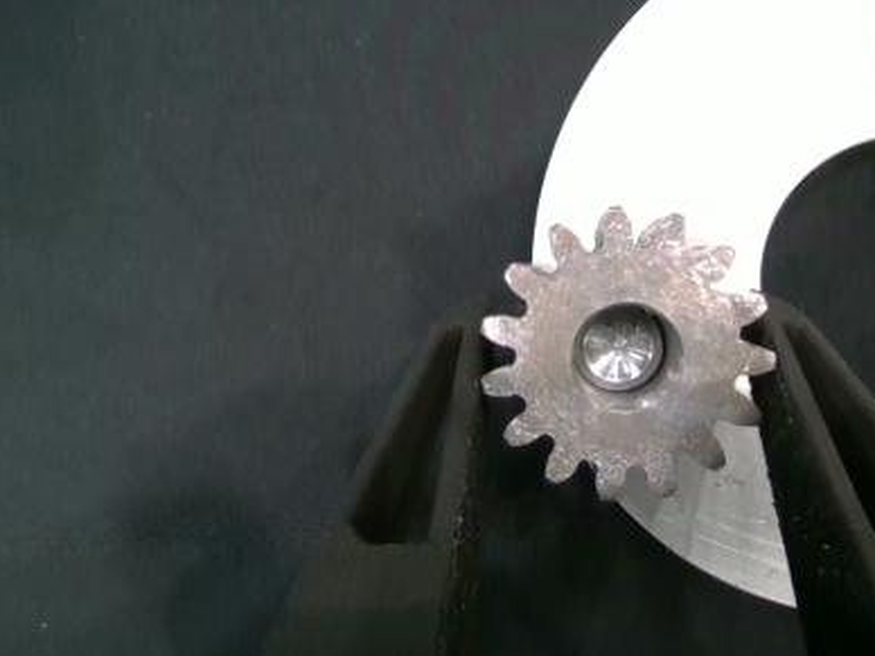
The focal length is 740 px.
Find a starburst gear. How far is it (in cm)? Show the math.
Pixel: (634, 352)
Opposite edges: (549, 436), (725, 249)
Span in the image = √((725 − 549)² + (436 − 249)²) = 257 px
True span ≈ 3.5 cm
Depth = focal length × true span ÷ span in the image = 740 × 3.5 ÷ 257 = 10.1 cm
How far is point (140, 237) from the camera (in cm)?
15.4
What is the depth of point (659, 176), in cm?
13.7
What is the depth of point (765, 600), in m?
0.154
